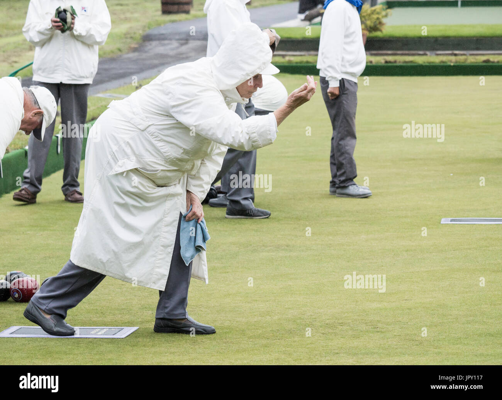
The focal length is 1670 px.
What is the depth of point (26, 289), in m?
9.430
